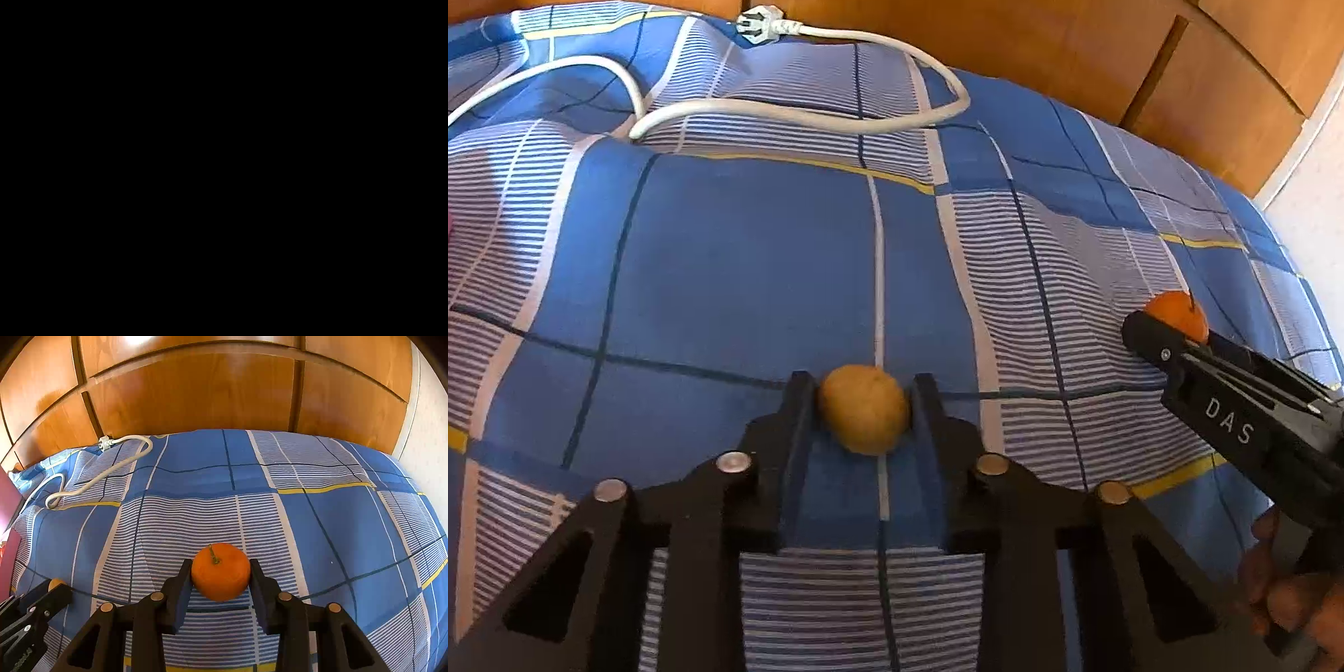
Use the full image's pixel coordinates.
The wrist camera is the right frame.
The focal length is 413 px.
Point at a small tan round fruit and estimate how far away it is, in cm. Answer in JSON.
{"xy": [864, 407], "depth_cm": 10.9}
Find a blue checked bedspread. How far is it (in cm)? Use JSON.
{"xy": [743, 252], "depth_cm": 14.7}
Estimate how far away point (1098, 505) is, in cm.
6.0
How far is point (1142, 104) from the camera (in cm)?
33.7
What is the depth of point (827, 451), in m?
0.117
